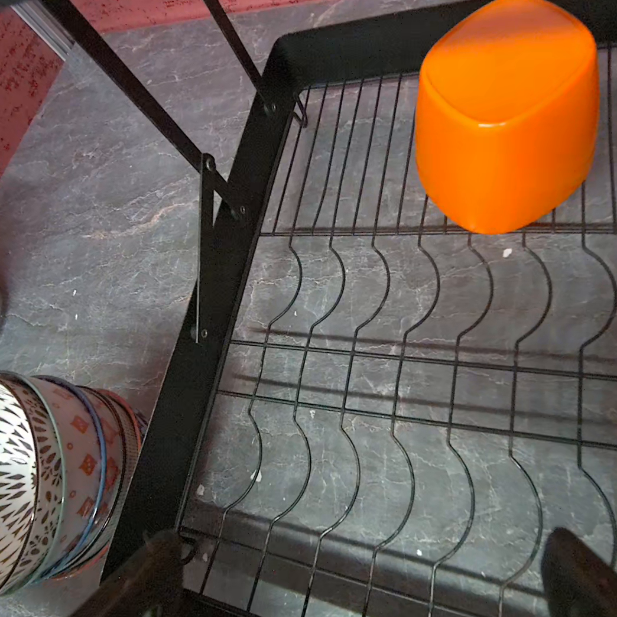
vertical gripper jog to the orange bowl located at (509, 112) in wrist frame (millimeters) ... up 88
the dish rack located at (226, 272) forward distance from tips along the gripper's pointing direction (millimeters) ... 226
the orange bowl located at (509, 112) L-R distance from jaws (millimeters) ... right 83
required lateral move for the dish rack located at (226, 272) ... left
forward gap from the jaw tips along the gripper's pointing direction to the orange bowl located at (509, 112) (millimeters) ... 174
